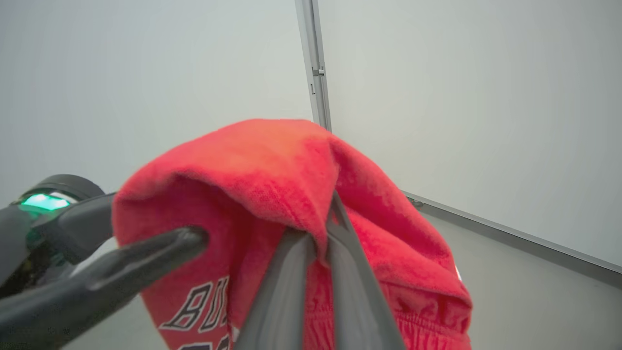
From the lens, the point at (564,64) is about 45 cm away.
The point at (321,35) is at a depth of 83 cm.
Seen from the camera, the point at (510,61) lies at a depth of 51 cm.
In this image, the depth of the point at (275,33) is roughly 69 cm.
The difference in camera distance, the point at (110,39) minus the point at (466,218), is -37 cm.
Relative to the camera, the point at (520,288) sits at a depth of 59 cm.
